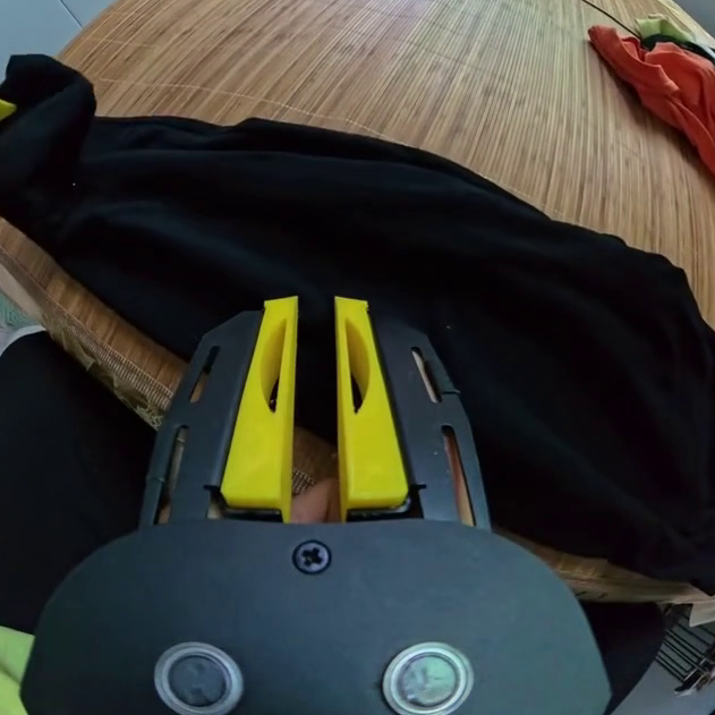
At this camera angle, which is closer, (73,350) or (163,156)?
(163,156)

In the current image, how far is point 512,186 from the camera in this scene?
0.996 feet

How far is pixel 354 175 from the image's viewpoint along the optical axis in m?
0.265

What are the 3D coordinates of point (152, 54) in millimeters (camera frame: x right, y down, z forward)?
(-339, -511, 299)

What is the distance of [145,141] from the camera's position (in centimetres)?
28.2

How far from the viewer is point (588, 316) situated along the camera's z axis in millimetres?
262

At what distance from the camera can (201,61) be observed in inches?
11.89

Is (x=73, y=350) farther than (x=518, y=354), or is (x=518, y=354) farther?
(x=73, y=350)

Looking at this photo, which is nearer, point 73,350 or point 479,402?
point 479,402

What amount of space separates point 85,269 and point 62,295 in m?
0.059

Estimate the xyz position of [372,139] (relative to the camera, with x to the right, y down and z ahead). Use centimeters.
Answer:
(2.1, -22.2, 27.7)

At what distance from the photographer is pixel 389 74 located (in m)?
0.307

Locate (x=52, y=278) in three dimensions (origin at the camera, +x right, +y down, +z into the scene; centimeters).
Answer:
(-40.1, -9.3, 28.3)

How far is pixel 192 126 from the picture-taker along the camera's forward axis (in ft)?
0.947

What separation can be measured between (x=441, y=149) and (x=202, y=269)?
29.3 centimetres

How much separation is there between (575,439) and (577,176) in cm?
31.0

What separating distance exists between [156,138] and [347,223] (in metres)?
0.285

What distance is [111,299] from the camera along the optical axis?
0.899ft

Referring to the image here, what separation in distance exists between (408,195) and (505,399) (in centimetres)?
20.1

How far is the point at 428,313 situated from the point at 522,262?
0.101 metres

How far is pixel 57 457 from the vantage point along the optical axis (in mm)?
294
